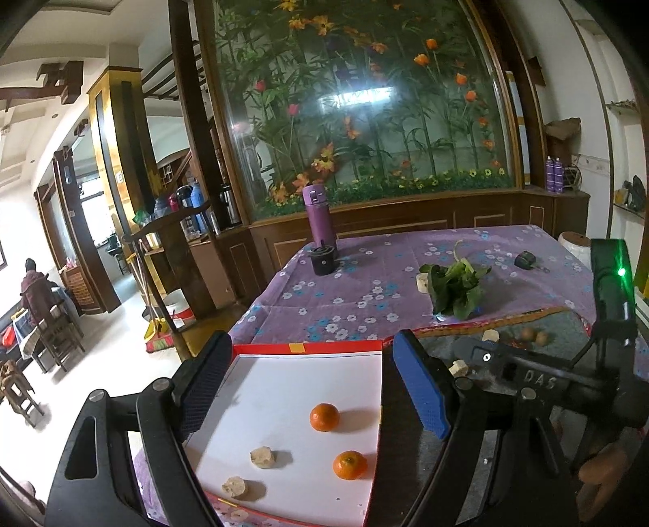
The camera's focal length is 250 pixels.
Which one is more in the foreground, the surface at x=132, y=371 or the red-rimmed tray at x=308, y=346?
the red-rimmed tray at x=308, y=346

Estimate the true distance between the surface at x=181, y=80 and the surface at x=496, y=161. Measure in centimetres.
214.1cm

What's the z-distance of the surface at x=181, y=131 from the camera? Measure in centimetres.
417.5cm

